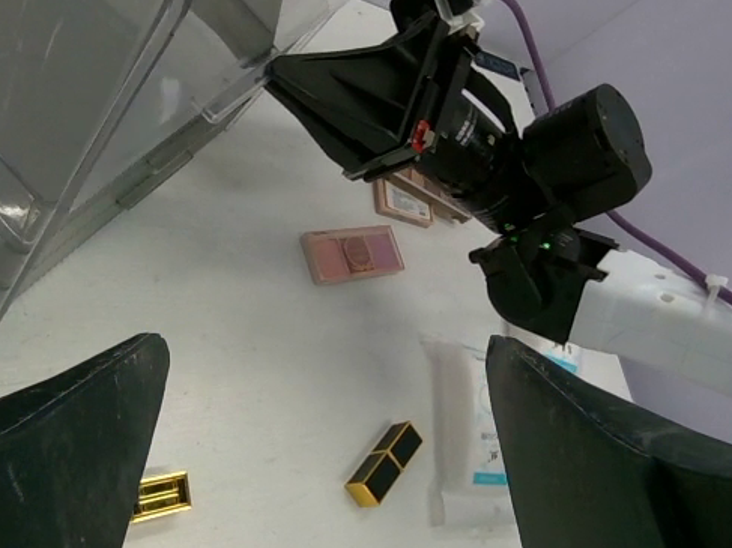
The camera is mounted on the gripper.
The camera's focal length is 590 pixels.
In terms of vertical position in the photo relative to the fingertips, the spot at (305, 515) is further down.
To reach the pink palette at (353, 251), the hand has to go right.
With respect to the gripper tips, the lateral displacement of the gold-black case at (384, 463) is 3.5 centimetres to the right.
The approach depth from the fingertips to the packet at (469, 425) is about 14.8 centimetres.
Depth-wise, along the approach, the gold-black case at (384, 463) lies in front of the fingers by 10.0 centimetres.
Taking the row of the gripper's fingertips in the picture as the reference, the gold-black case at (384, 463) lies below it.
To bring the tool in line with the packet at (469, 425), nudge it right.
